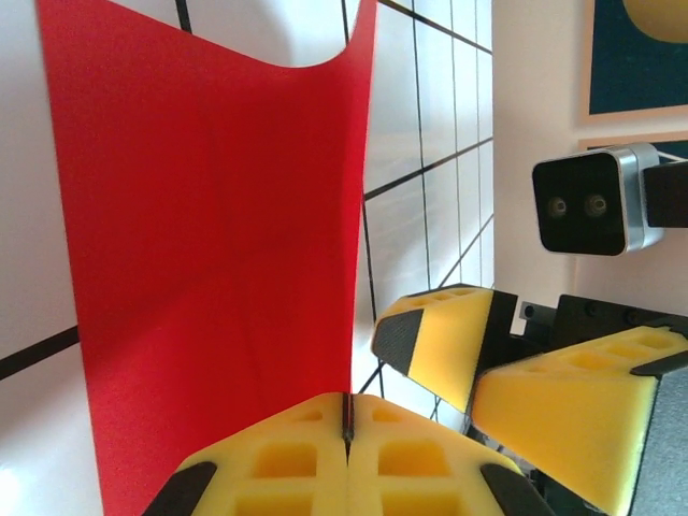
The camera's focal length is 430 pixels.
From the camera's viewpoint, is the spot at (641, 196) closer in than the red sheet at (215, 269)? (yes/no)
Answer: no
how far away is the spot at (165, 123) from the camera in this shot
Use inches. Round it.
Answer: The spot at (165, 123) has a depth from the camera of 4 inches.
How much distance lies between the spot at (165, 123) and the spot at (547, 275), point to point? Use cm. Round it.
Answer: As the crow flies, the spot at (165, 123) to the spot at (547, 275) is 63 centimetres.
